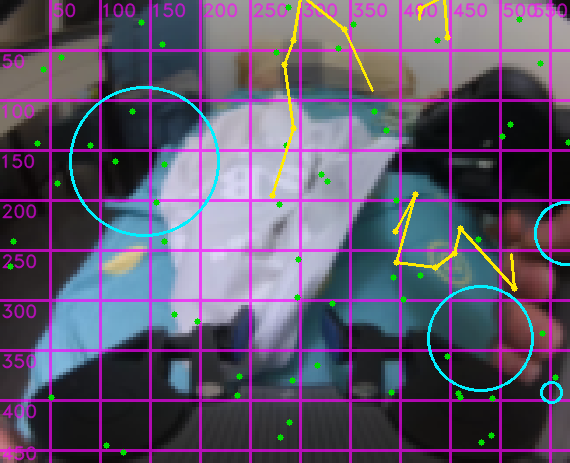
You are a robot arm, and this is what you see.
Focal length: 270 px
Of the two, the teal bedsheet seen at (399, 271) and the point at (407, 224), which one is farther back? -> the point at (407, 224)
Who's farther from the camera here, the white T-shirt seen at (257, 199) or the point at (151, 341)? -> the white T-shirt seen at (257, 199)
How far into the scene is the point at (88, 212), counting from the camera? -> 996 mm
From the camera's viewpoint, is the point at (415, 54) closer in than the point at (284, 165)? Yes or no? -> no
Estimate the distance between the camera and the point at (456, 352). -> 72 mm
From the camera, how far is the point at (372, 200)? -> 374 mm
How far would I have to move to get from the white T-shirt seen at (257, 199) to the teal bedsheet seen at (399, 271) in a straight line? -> 174 mm
